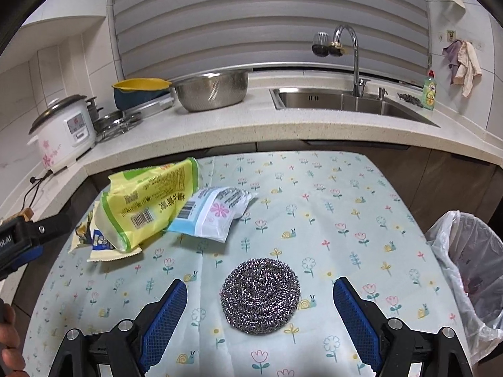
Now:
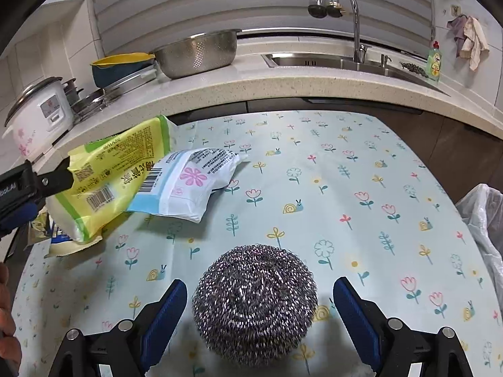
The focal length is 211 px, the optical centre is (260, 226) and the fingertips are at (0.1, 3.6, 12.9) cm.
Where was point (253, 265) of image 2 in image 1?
[261, 270]
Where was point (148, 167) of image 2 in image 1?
[179, 197]
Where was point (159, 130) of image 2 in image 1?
[191, 170]
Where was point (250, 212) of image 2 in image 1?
[258, 237]
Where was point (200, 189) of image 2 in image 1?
[224, 219]
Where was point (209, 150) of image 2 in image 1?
[229, 189]
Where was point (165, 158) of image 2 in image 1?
[197, 194]
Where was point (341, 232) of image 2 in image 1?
[321, 252]
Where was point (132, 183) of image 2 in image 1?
[168, 209]
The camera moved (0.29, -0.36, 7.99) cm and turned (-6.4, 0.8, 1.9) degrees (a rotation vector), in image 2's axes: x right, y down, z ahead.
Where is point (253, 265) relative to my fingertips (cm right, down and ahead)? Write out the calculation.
Same point in image 1: (261, 270)
Lens distortion: small
Without the rotation = (261, 270) rotated by (6.4, -0.8, -1.9) degrees = (259, 246)
Disparity in y = 246 - 265 = -19 px
Pixels from centre = 246 - 226 = 20 px
Depth = (focal length × move down - pixels from centre × move ahead) / disparity = (211 × (-0.36) - 20 × 7.99) / (-19) = (-75.96 - 159.8) / (-19) = -235.76 / (-19) = 12.4 cm
Right of the camera = (x - centre x) × depth / focal length = (253 - 260) × 12.4 / 211 = -0.4 cm
Down from the camera = (y - centre y) × depth / focal length = (265 - 226) × 12.4 / 211 = 2.3 cm
From the fingertips = (right, down, depth) - fingertips = (-0.4, 2.3, 12.4) - (0.1, 3.6, 12.9) = (-0.5, -1.3, -0.5) cm
Is that point where the fingertips would close? maybe
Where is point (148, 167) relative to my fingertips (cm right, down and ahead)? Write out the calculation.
Same point in image 1: (179, 197)
Lens distortion: too large to triangulate
Depth by eye ≈ 22.0 cm
Right of the camera ≈ -13.5 cm
Down from the camera ≈ -7.1 cm
From the fingertips = (right, down, depth) - fingertips = (-13.5, -7.1, 22.0) - (0.1, 3.6, 12.9) = (-13.6, -10.7, 9.1) cm
Is that point where the fingertips would close? no
